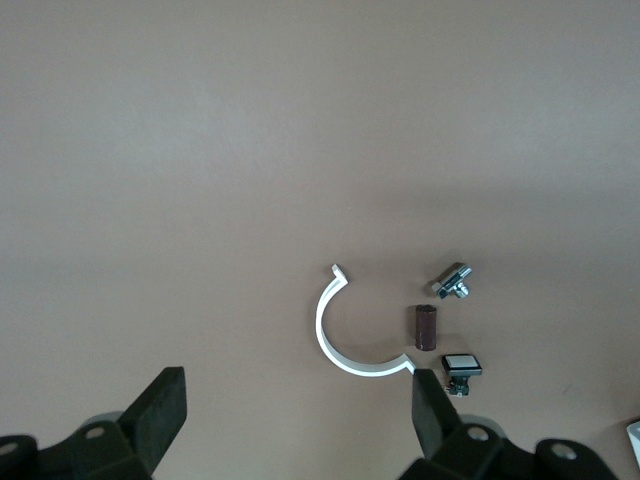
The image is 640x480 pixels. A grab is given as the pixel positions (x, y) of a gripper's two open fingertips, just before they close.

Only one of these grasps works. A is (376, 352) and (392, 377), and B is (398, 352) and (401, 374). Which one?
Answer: A

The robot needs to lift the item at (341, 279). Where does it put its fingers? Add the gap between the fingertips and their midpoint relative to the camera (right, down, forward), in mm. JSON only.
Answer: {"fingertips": [[319, 351], [336, 339]], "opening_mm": 32, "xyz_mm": [7, 150, 577]}

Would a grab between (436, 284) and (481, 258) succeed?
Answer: No

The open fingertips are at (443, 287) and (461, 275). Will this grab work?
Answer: No

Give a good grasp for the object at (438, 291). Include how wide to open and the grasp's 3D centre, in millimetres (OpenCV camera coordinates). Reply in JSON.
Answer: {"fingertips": [[443, 267], [464, 299]], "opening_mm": 59, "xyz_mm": [188, 56, 555]}

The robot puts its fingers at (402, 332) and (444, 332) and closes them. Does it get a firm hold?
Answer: Yes

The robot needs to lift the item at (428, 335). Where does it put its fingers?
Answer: [[408, 325], [439, 324]]

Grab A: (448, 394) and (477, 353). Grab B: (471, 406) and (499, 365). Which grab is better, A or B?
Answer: A

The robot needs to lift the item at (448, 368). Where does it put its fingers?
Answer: [[440, 384], [484, 360]]

